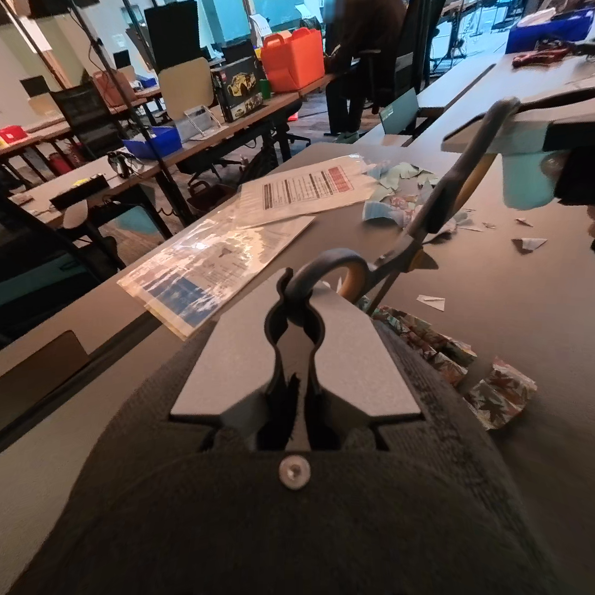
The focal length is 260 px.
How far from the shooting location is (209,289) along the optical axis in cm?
37.9

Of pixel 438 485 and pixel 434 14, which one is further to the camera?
pixel 434 14

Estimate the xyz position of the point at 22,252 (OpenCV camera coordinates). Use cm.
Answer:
(-93.0, -15.1, 86.3)

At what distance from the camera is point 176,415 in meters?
0.06

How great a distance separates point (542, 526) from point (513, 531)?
19.3cm

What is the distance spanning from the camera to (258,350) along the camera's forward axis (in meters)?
0.08

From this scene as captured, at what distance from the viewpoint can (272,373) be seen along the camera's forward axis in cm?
7.5

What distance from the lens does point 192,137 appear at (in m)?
1.63

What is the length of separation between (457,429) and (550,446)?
207 mm

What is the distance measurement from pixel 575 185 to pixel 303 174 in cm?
51.0

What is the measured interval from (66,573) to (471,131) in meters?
0.25

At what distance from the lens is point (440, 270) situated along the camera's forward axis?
1.038 ft

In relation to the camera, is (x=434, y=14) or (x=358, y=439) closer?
(x=358, y=439)

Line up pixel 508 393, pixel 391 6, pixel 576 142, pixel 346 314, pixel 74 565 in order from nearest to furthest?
1. pixel 74 565
2. pixel 346 314
3. pixel 576 142
4. pixel 508 393
5. pixel 391 6

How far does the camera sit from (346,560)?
40mm

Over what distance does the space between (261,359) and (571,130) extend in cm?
19.1

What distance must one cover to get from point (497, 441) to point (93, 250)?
4.886 feet

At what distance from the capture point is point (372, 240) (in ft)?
1.25

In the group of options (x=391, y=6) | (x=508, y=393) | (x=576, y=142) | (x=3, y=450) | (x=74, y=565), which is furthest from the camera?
(x=391, y=6)

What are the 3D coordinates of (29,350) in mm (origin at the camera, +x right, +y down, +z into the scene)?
(-386, 76, 369)

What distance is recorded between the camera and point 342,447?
59 mm

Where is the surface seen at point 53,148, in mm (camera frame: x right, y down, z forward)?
(-3696, -2244, 3870)
